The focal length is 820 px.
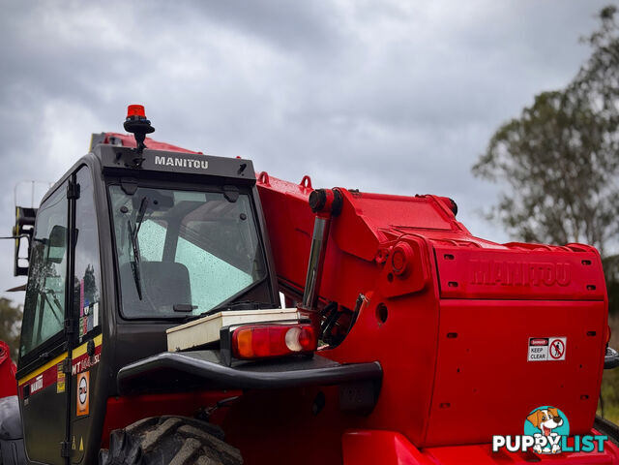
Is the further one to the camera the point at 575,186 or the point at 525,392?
the point at 575,186

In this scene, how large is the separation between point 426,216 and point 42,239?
8.47ft

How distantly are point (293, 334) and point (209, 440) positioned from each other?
0.59 m

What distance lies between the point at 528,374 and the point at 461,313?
1.37 feet

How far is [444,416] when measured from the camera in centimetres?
332

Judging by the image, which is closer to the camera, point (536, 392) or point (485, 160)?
point (536, 392)

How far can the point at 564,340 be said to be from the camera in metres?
3.50

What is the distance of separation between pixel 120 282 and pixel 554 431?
222cm

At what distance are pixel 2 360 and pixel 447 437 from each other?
4.40m

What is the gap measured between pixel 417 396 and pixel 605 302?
998 millimetres

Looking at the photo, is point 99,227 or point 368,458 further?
point 99,227

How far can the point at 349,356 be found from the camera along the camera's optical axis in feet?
12.3

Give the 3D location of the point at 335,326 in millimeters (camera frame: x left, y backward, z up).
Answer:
(-130, -4164, -478)

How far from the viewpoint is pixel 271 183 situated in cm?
511

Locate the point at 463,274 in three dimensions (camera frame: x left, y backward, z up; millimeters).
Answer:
(-631, -3363, -172)

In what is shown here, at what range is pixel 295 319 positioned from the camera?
3723 mm

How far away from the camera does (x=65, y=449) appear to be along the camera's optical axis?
4473 millimetres

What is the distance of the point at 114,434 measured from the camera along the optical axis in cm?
377

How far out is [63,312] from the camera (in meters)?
4.70

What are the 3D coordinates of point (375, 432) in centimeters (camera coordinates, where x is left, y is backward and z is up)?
(-28, -345, -84)

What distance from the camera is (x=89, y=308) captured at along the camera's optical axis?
4.35 meters

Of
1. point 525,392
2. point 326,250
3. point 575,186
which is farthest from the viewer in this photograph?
point 575,186

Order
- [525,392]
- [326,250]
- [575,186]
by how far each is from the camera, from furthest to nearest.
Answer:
[575,186]
[326,250]
[525,392]
